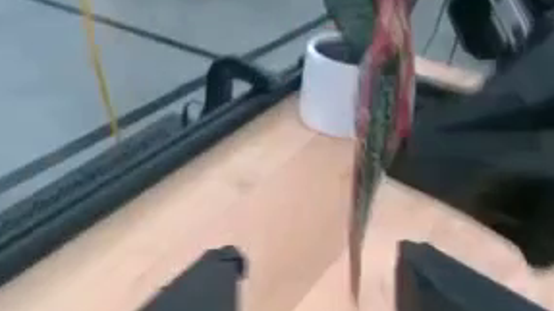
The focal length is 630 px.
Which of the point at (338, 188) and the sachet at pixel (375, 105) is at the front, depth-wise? The sachet at pixel (375, 105)
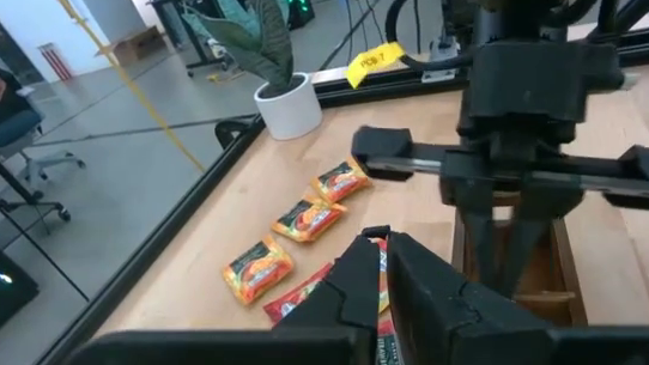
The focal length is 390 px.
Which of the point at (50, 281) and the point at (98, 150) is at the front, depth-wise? The point at (50, 281)
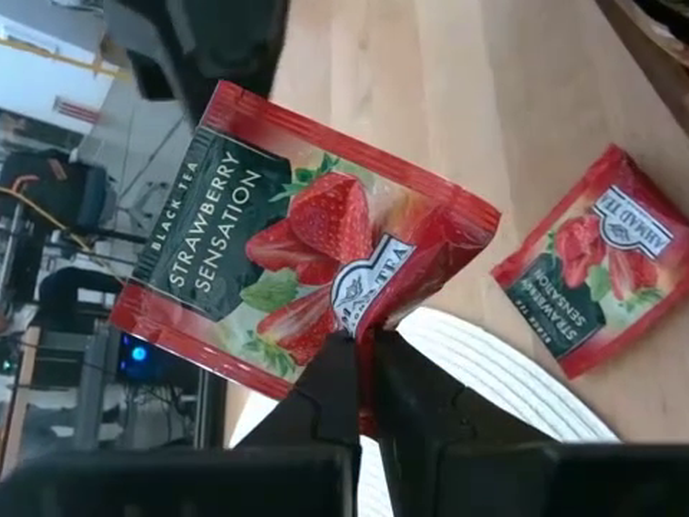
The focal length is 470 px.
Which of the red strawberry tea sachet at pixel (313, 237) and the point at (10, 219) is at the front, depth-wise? The red strawberry tea sachet at pixel (313, 237)
